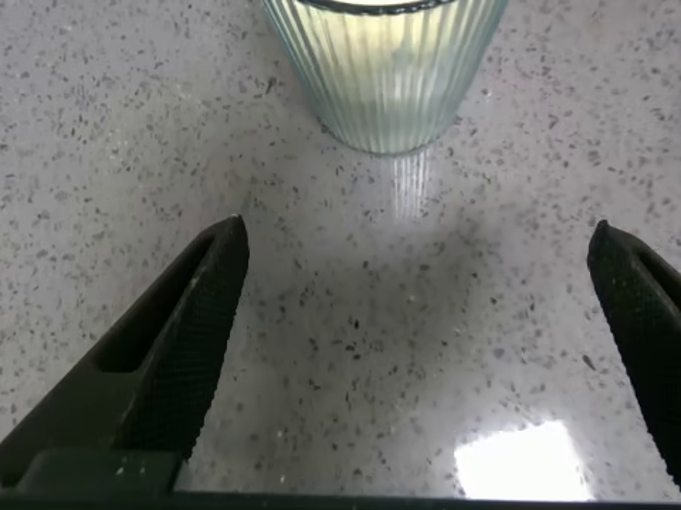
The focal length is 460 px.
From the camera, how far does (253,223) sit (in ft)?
0.69

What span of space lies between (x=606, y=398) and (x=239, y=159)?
0.624ft

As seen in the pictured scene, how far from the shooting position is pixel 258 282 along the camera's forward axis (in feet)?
0.67

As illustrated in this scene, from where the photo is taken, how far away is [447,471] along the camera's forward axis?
0.18 meters

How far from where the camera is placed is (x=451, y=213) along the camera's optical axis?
199 mm

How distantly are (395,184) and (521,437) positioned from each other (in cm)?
11.9

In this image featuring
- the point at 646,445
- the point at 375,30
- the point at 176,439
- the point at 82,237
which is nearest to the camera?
the point at 176,439

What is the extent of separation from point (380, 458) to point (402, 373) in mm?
35

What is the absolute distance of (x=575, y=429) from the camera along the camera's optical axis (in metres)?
0.18

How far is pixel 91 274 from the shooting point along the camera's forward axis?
21.5 centimetres

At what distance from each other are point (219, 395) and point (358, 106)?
132mm

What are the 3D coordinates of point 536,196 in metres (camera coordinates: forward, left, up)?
(0.196, -0.087, 0.026)

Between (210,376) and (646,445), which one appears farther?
(646,445)

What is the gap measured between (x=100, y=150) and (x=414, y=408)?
0.19 m

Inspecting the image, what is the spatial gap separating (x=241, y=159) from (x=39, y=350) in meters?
0.12

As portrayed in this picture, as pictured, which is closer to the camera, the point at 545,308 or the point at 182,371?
the point at 182,371

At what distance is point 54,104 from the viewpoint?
0.759 feet

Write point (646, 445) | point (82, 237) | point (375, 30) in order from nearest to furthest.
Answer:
point (375, 30) → point (646, 445) → point (82, 237)

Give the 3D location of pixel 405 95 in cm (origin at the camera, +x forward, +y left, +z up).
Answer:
(14.5, -2.1, 5.1)

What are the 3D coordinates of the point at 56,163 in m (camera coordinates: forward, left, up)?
(0.226, 0.134, 0.043)

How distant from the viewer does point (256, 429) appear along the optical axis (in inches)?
7.68

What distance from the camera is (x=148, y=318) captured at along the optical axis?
0.293 ft

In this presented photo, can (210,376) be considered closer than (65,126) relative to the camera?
Yes
